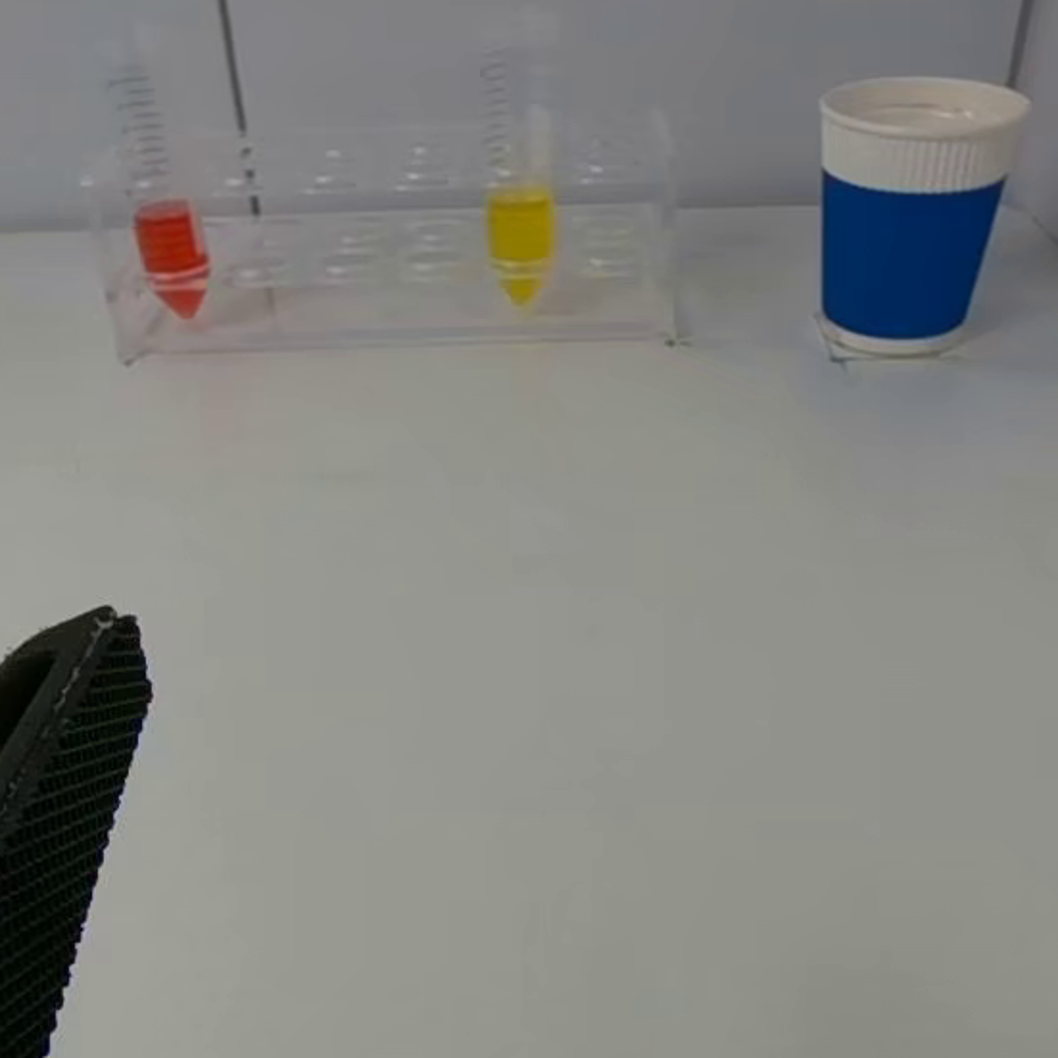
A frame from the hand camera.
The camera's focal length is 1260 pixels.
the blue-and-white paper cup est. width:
63 millimetres
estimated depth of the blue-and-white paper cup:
446 millimetres
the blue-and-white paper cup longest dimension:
107 millimetres
